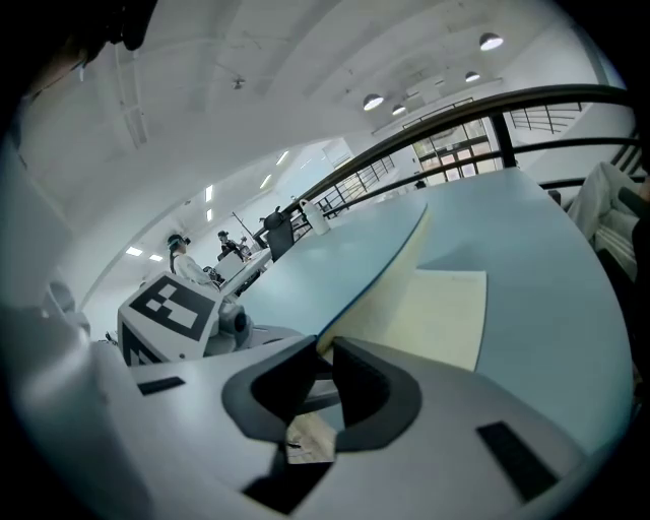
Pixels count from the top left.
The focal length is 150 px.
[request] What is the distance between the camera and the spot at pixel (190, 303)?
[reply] 99mm
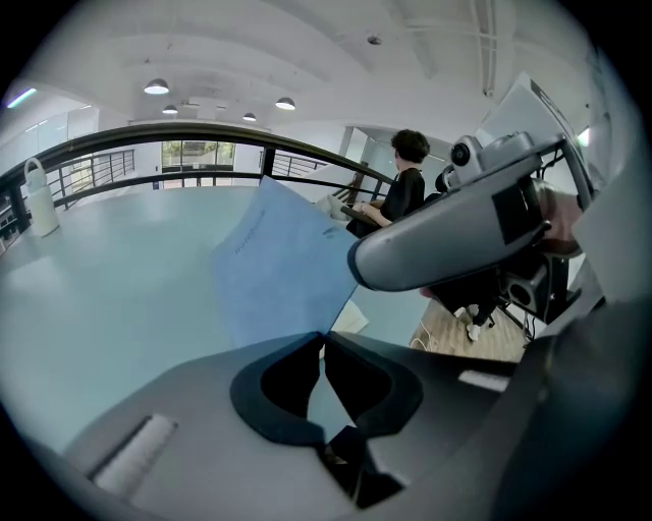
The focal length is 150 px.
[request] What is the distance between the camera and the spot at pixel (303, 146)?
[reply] 803mm
